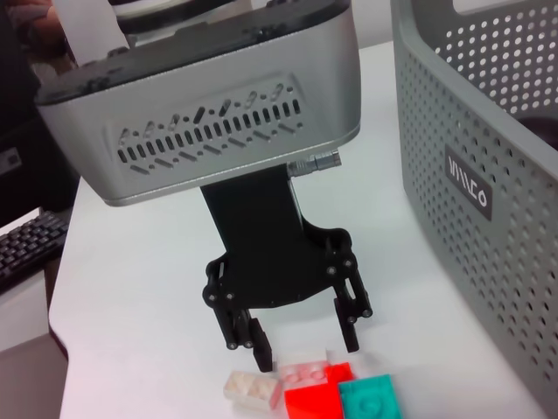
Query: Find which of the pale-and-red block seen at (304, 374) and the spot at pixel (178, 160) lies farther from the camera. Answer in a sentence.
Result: Measured from the camera, the farther of the pale-and-red block seen at (304, 374) and the spot at pixel (178, 160) is the pale-and-red block seen at (304, 374).
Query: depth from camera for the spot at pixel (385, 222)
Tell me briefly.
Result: The spot at pixel (385, 222) sits 0.431m from the camera.
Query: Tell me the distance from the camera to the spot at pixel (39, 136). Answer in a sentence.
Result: The z-distance from the camera to the spot at pixel (39, 136) is 0.725m.
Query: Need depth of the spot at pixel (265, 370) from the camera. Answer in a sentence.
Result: Looking through the camera, the spot at pixel (265, 370) is about 0.329m away.
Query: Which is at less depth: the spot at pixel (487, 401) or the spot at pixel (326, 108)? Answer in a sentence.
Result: Of the spot at pixel (487, 401) and the spot at pixel (326, 108), the camera is closer to the spot at pixel (326, 108).
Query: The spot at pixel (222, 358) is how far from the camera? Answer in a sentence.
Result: The camera is separated from the spot at pixel (222, 358) by 0.351m.
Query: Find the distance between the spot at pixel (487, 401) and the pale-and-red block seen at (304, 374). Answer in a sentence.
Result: The estimated distance from the pale-and-red block seen at (304, 374) to the spot at pixel (487, 401) is 0.104m.
